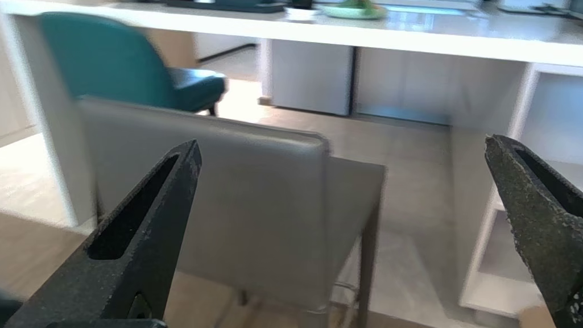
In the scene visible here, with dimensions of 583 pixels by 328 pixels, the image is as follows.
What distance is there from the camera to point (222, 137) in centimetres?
42.8

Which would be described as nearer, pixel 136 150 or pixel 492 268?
pixel 136 150

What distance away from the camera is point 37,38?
1260 millimetres

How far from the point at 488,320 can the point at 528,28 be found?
0.855 m

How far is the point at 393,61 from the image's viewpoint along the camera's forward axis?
2.445m

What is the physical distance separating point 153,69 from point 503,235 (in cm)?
124.2

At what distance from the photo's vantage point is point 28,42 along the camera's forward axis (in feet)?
4.068

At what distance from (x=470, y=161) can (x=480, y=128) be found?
0.460 feet

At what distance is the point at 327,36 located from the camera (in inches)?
32.22

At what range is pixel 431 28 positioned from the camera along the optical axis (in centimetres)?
81.0

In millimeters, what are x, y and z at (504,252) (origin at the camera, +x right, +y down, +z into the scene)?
(724, 301, 1188)

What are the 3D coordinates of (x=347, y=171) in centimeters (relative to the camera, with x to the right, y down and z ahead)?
(12.0, 1.7, 77.7)

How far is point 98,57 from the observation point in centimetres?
101.5

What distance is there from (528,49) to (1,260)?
1752 millimetres

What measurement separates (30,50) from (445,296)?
62.48 inches

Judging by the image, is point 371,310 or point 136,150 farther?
point 371,310

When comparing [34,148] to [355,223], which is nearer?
[355,223]

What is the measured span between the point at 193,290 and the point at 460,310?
86.9 cm

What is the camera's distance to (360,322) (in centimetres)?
104.3

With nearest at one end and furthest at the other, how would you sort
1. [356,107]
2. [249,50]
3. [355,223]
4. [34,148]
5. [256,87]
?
[355,223]
[34,148]
[356,107]
[256,87]
[249,50]

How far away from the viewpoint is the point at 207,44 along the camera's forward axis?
4.349 metres

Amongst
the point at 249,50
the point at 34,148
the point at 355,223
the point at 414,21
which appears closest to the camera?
the point at 355,223

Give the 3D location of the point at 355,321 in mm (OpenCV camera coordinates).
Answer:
(198, 482, 1111)
